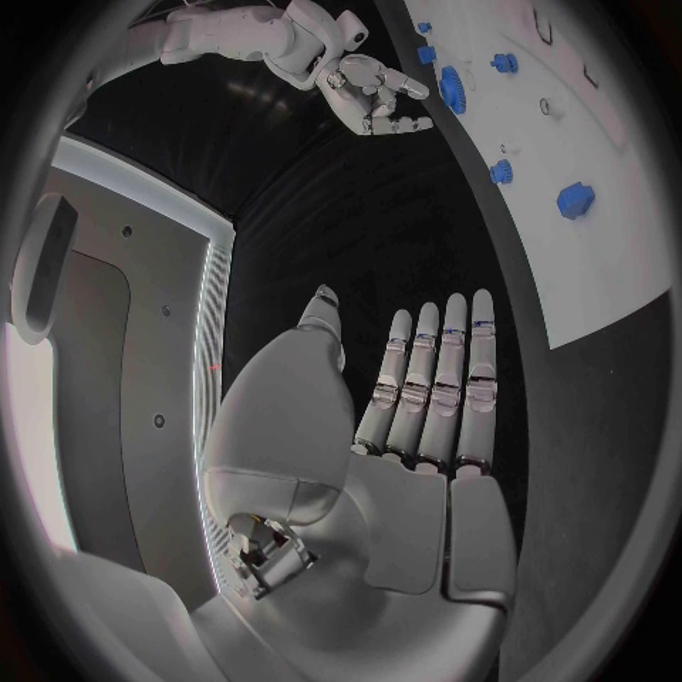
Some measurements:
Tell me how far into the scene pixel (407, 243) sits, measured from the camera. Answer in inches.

About 23.8 in

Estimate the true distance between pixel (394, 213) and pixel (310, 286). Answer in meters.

About 0.431 m

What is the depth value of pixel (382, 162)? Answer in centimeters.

About 69.6 cm

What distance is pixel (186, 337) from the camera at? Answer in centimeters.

About 112.3 cm

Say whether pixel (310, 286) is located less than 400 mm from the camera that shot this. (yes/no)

No

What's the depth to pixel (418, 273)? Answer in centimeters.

About 57.5 cm

